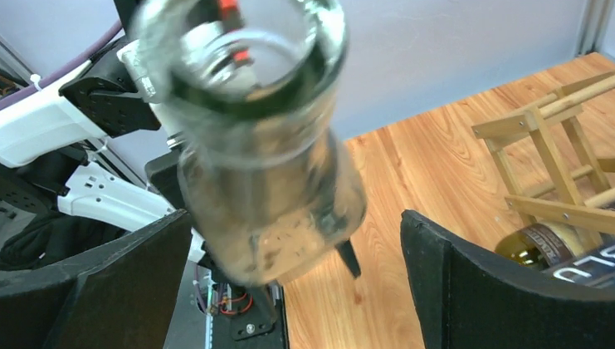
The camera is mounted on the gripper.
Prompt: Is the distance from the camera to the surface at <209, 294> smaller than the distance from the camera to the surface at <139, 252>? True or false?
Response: false

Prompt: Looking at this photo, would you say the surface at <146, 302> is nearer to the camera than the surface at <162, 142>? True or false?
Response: true

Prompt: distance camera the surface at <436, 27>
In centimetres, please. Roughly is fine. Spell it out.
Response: sixty-seven centimetres

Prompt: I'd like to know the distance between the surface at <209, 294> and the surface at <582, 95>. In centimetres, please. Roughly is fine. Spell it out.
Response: sixty centimetres

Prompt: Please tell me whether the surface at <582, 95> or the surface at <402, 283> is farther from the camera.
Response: the surface at <402, 283>

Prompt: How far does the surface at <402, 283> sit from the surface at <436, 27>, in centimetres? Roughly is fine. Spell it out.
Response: forty-seven centimetres

